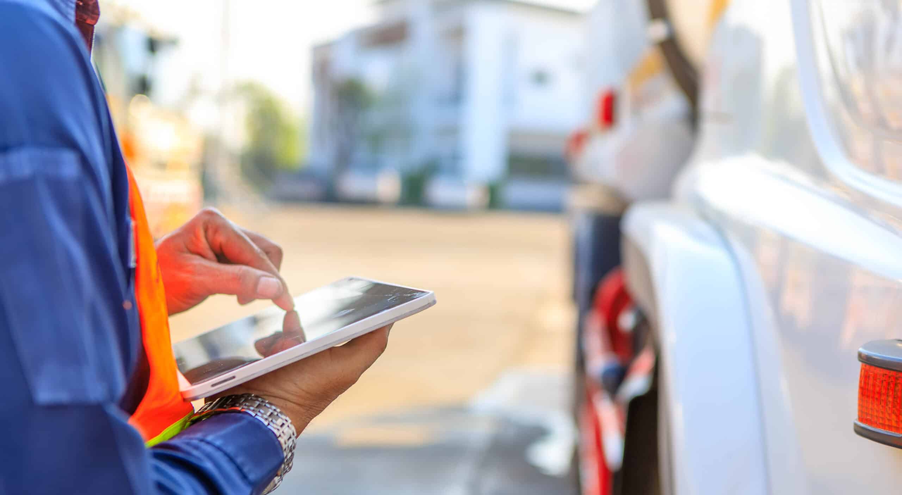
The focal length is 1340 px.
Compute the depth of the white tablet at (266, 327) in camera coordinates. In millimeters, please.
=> 1095 mm
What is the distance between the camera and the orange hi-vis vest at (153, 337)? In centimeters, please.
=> 88.9 cm
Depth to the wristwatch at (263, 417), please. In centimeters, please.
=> 94.3 cm
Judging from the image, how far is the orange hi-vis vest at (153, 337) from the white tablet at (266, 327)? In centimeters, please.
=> 21.1 cm
